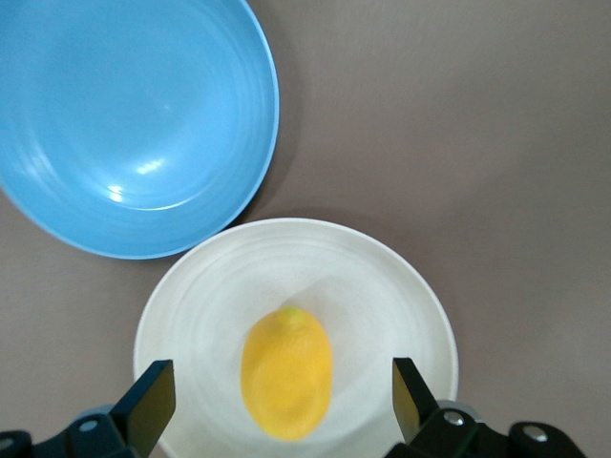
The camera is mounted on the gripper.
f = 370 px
Who's closer to the camera, the plate at pixel [382, 287] or the lemon at pixel [287, 373]? Reply in plain English.
=> The lemon is the nearer one.
Could you estimate how far the point at [439, 407] is from the camera in inches? Reply in plain English.
=> Depth: 4.5 in.
Determine the distance from the lemon at pixel [287, 373] to the plate at pixel [382, 287]. Use inches. Reply in plain English.
=> Straight line: 3.5 in.
